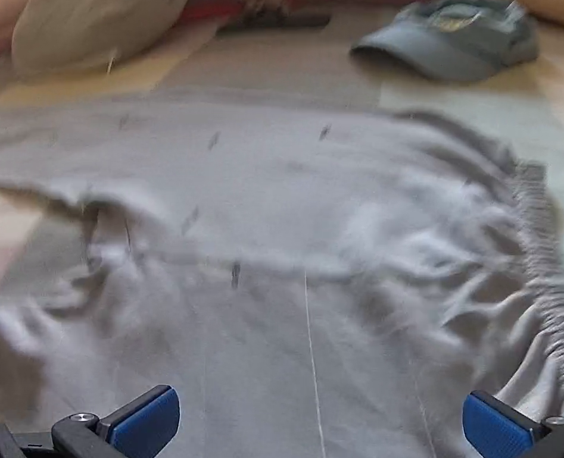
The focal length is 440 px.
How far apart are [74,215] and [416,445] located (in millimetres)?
265

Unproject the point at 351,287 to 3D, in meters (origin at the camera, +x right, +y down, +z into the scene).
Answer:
(0.033, 0.028, 0.207)

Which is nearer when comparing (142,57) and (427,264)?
(427,264)

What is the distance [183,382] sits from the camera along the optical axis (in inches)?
7.09

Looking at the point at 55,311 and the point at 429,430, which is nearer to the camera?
the point at 429,430

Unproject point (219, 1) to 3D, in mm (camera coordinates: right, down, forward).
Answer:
(-115, -402, 704)

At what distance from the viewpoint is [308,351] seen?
186 mm

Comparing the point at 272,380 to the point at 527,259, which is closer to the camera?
the point at 272,380

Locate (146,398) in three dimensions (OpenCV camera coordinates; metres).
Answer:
(-0.038, 0.045, 0.112)

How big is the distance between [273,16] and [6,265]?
0.51 meters

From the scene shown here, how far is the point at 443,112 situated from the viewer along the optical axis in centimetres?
36.2

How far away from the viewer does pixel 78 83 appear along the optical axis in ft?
1.78

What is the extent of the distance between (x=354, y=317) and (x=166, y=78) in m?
0.40

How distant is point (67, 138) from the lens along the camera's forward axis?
16.12 inches

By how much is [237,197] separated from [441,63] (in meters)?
0.27

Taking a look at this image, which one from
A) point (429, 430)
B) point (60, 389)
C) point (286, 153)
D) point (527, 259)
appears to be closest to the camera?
point (429, 430)

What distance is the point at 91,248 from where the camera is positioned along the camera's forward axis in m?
0.26

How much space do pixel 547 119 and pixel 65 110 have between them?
513mm

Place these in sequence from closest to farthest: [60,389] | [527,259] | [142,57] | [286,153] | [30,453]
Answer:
[30,453]
[60,389]
[527,259]
[286,153]
[142,57]

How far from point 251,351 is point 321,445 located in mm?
53

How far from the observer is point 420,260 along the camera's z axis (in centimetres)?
21.5

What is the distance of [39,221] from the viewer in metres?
0.30

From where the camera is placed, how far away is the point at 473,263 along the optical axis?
0.20m
